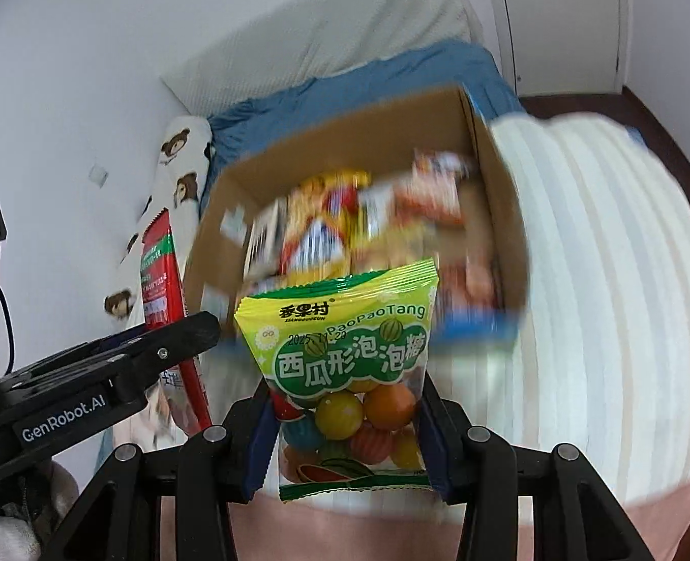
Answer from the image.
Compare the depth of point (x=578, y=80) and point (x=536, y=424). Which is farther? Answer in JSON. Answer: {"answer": "point (x=578, y=80)"}
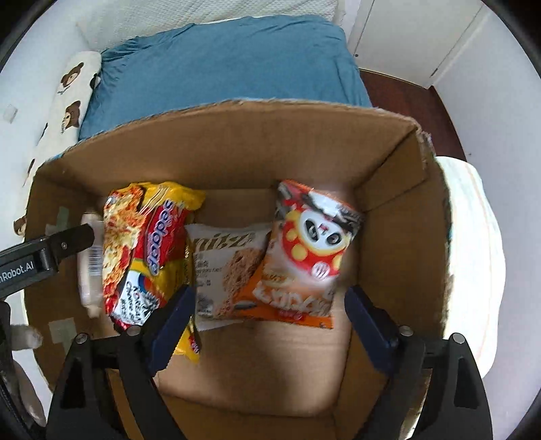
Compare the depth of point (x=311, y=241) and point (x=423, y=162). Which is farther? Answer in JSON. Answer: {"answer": "point (x=311, y=241)"}
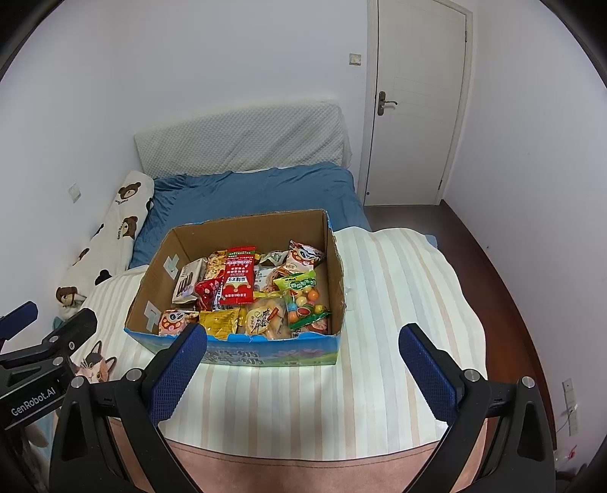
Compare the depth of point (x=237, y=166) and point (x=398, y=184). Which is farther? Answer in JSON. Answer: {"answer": "point (x=398, y=184)"}
